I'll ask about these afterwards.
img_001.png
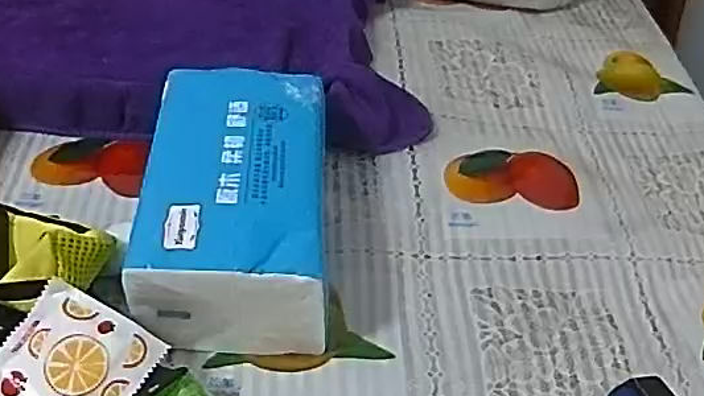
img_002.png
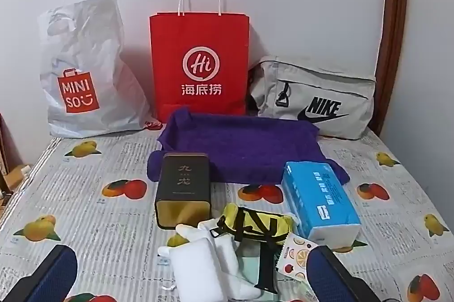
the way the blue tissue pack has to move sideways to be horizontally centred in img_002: left.
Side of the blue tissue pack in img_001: left.
